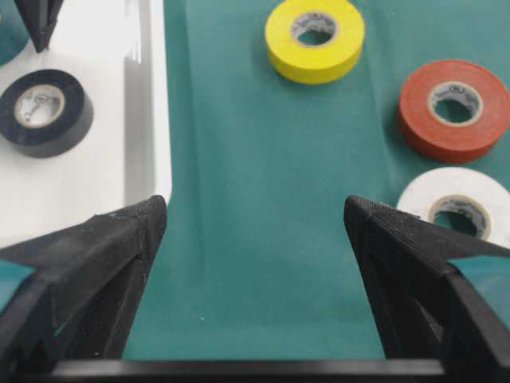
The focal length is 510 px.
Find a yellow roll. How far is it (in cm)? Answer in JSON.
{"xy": [305, 64], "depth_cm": 37.2}
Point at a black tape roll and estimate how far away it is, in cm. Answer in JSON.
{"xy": [52, 91], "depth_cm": 37.8}
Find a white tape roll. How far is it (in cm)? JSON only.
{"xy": [460, 191], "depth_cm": 31.8}
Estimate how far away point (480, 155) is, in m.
0.341
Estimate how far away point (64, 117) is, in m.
0.365
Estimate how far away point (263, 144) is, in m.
0.367
